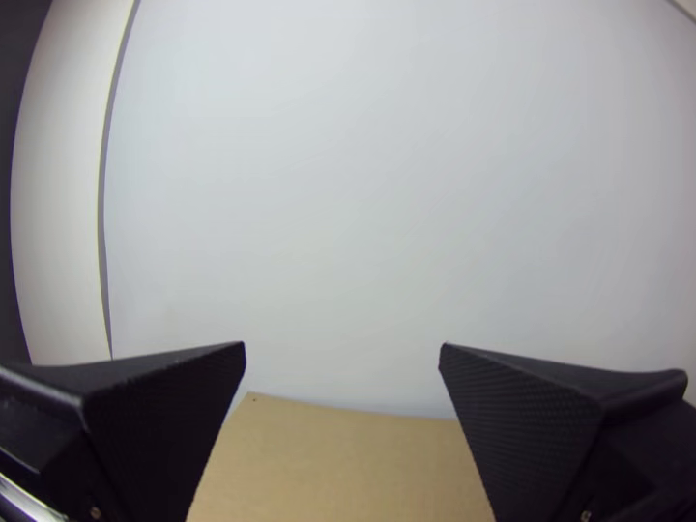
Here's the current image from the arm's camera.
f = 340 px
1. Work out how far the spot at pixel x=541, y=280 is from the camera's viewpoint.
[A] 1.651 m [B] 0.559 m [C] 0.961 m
B
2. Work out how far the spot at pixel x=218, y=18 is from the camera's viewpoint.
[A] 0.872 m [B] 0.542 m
B
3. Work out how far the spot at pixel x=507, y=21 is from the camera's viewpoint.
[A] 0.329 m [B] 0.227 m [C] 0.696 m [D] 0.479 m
D
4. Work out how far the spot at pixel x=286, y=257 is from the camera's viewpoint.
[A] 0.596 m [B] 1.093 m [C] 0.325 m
A
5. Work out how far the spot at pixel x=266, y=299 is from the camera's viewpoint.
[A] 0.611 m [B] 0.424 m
A
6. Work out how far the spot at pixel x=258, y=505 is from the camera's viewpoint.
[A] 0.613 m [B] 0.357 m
B
